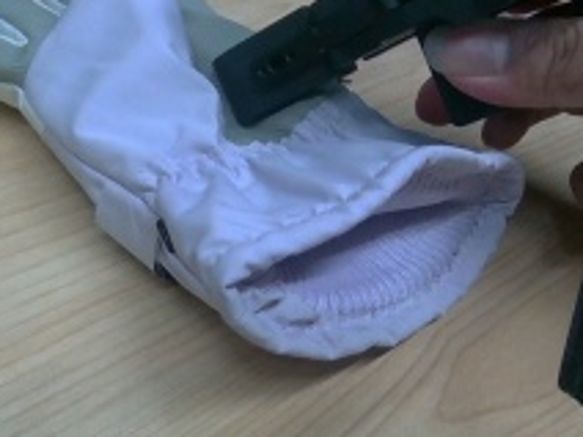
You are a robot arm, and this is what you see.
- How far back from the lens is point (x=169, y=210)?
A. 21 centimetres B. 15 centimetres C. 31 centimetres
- B.
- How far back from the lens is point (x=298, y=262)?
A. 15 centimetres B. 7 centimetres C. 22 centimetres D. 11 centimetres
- A.
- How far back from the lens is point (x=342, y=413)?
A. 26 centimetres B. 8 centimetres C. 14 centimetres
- C.
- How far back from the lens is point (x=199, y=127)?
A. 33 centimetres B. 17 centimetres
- B.
